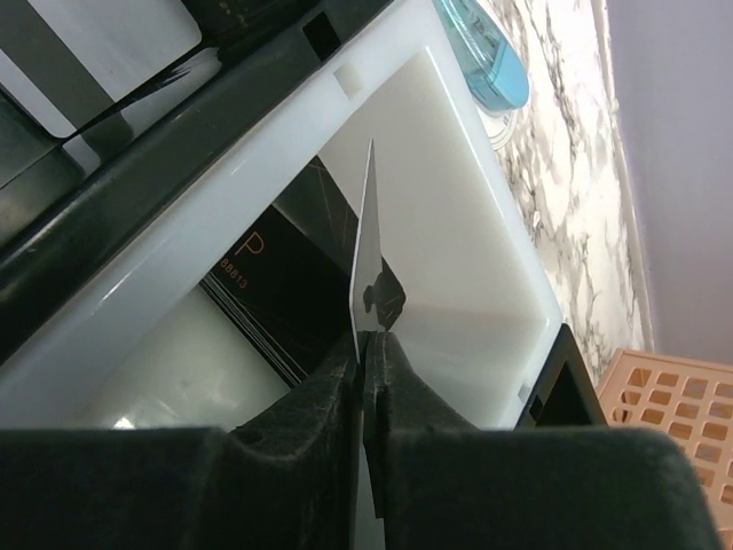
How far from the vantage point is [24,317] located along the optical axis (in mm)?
64

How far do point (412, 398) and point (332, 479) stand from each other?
0.024 meters

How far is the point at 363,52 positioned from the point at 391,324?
0.376 feet

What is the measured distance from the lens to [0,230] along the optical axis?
0.399 ft

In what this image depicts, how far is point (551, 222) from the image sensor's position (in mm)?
329

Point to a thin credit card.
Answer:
(363, 258)

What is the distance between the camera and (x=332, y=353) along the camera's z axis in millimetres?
121

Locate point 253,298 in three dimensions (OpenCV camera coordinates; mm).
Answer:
(-35, 7, 155)

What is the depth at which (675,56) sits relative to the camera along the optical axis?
372mm

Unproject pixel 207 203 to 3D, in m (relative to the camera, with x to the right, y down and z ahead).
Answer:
(-0.025, -0.011, 0.079)

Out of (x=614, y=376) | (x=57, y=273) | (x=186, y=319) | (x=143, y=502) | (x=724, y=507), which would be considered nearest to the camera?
(x=143, y=502)

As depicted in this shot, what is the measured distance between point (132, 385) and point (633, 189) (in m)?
0.443

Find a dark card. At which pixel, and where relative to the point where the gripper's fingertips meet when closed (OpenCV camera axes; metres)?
(281, 288), offset (-0.028, -0.015, 0.011)

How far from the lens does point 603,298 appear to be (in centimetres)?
40.3

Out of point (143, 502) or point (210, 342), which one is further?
point (210, 342)

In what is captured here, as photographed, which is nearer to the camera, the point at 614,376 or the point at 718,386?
the point at 718,386

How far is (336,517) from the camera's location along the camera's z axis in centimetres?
7.7

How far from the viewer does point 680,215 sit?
1.424 ft

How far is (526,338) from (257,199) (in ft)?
0.350
